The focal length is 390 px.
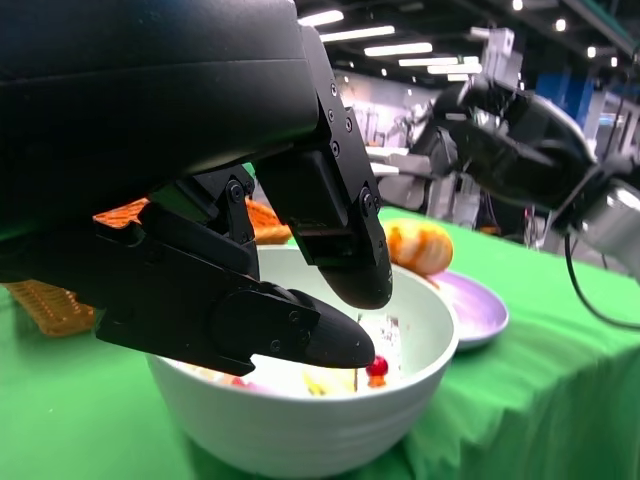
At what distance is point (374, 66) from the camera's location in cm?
527.5

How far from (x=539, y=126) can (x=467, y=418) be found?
27.2 centimetres

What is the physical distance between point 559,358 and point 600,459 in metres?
0.17

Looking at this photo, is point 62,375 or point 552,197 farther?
point 552,197

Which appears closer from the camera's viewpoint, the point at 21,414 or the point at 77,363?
the point at 21,414

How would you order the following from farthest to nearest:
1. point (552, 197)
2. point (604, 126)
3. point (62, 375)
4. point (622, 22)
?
point (604, 126) → point (622, 22) → point (552, 197) → point (62, 375)

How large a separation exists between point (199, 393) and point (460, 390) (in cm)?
23.6

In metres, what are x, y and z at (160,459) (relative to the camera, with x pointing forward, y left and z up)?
(0.245, 0.105, -0.138)

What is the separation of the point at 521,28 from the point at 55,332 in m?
5.97

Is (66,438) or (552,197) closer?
(66,438)

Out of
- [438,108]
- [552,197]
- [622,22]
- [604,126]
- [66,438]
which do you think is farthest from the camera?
[604,126]

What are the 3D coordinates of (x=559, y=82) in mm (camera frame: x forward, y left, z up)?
(5113, -3065, 2085)

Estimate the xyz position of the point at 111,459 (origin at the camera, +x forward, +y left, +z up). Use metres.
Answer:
(0.241, 0.134, -0.136)

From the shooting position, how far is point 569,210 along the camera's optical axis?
0.37m

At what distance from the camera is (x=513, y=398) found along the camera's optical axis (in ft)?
1.08

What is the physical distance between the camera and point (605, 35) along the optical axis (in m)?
4.76

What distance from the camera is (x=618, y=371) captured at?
425 millimetres

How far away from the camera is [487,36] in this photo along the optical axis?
2.40 metres

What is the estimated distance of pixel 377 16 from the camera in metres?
5.08

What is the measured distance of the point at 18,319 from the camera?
0.37m

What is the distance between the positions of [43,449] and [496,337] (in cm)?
40.3

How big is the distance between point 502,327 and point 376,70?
5.47 metres

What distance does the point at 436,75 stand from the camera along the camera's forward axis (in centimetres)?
521.9
